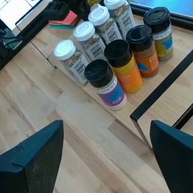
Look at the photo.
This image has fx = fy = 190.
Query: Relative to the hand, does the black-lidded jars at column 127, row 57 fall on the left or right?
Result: right
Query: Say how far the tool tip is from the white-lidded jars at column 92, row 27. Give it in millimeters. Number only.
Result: 316
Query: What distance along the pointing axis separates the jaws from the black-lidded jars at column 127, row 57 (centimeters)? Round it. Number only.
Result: 22
